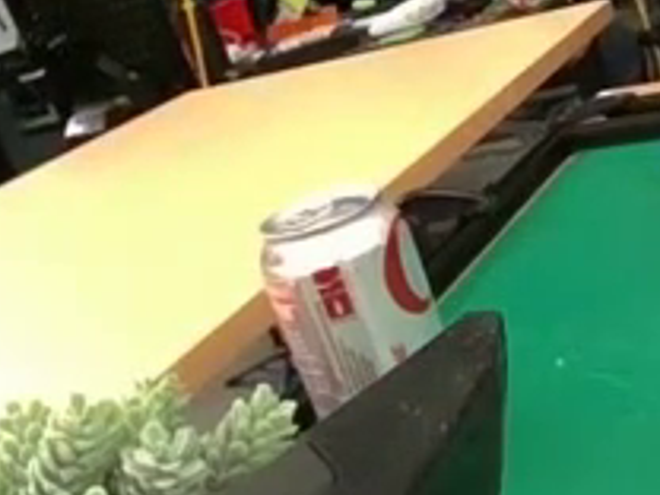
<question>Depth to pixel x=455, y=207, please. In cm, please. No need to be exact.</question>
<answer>71 cm.</answer>
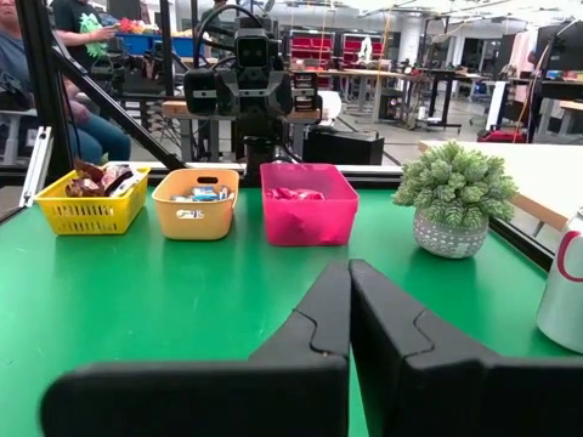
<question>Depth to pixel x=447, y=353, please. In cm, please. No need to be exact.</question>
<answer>6 cm.</answer>
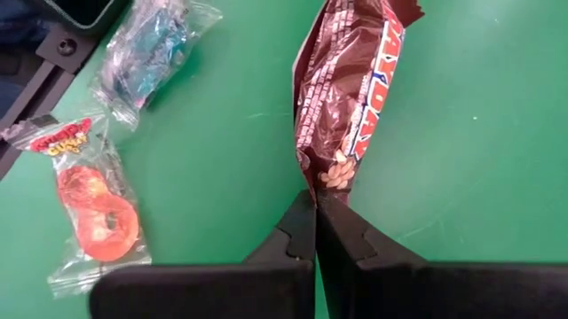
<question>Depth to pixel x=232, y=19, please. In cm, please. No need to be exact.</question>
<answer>14 cm.</answer>
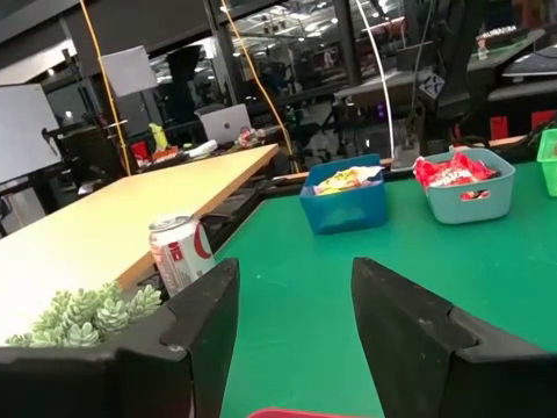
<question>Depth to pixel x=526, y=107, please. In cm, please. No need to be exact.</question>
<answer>91 cm.</answer>
